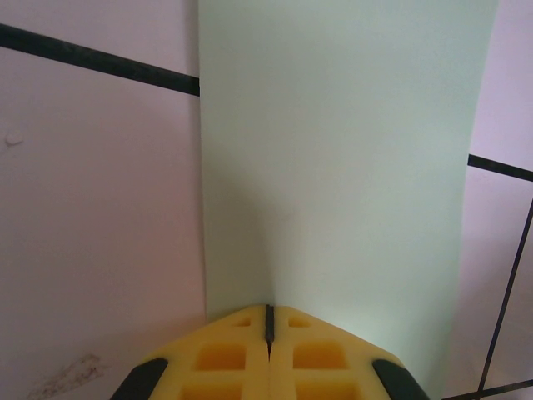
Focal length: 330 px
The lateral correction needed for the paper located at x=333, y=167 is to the right.
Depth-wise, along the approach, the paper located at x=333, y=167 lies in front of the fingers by 2.0 cm.
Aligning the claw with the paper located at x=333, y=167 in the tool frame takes 1.8 cm to the right and 3.9 cm up.
